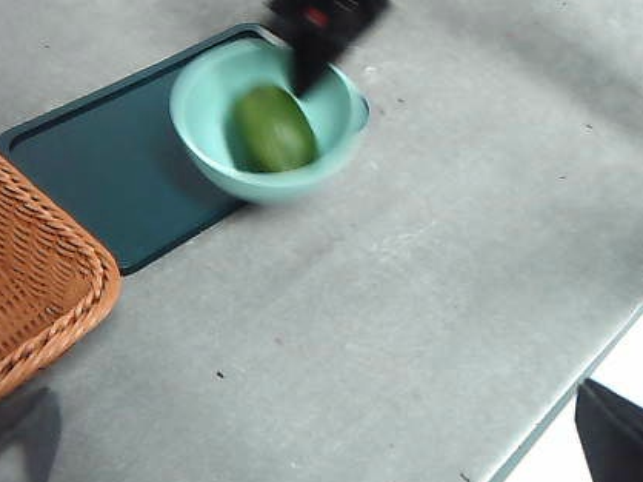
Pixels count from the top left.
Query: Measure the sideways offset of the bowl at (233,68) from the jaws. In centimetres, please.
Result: 6.7 centimetres to the left.
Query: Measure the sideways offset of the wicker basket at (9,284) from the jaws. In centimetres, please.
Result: 20.0 centimetres to the left.
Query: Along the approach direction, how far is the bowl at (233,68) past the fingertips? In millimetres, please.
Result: The bowl at (233,68) is 428 millimetres ahead.
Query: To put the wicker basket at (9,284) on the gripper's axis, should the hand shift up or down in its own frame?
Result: It's down in the gripper's frame.
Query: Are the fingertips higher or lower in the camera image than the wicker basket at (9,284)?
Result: In the camera image, the fingertips appear lower than the wicker basket at (9,284).
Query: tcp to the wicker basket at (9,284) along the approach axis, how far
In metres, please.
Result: Approximately 0.304 metres.
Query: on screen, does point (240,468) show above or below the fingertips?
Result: In the shot, point (240,468) is below the fingertips.
